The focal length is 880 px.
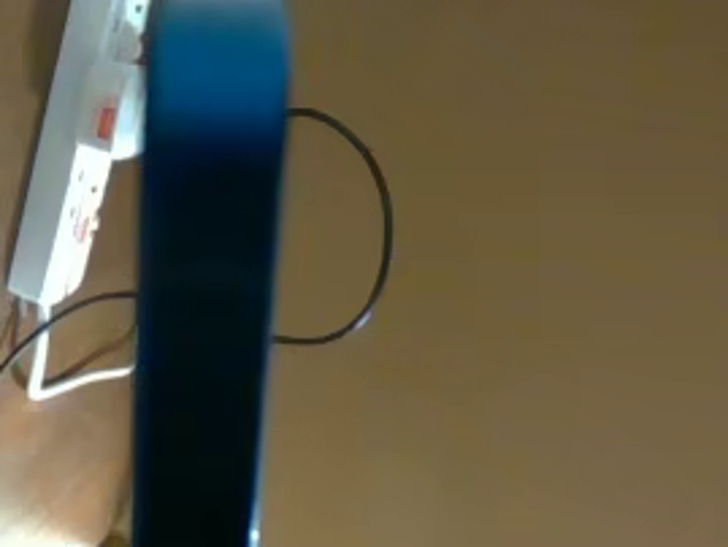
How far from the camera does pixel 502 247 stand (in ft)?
2.75

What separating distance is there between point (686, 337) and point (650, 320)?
31mm

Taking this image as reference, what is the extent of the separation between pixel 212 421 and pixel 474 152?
30.82 inches

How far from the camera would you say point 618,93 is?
801 mm

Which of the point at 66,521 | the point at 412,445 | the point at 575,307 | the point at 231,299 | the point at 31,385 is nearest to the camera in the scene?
the point at 231,299

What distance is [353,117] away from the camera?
84.7 cm

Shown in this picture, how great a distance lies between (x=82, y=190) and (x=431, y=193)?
1.356 feet

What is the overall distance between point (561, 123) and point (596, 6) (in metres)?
0.10

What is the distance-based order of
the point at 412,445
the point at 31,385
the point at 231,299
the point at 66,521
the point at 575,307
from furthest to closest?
the point at 412,445 → the point at 575,307 → the point at 66,521 → the point at 31,385 → the point at 231,299

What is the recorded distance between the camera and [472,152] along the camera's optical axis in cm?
82.9

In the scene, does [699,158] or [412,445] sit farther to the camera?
[412,445]

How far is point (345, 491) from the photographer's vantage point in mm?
914

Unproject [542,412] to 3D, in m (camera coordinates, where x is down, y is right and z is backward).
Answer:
(0.130, 0.160, -0.858)

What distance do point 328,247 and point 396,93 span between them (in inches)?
6.30

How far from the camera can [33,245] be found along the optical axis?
1.607ft

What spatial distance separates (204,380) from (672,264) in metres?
0.80

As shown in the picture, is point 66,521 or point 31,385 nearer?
point 31,385

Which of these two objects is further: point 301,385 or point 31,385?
point 301,385

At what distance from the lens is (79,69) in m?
0.47

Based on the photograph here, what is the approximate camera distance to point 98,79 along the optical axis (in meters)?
0.46

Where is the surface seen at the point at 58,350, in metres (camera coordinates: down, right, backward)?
(0.056, -0.223, -0.614)

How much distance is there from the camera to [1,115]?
426 mm

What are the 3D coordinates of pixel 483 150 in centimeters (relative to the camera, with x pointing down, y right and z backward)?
(-11.0, 10.2, -82.8)
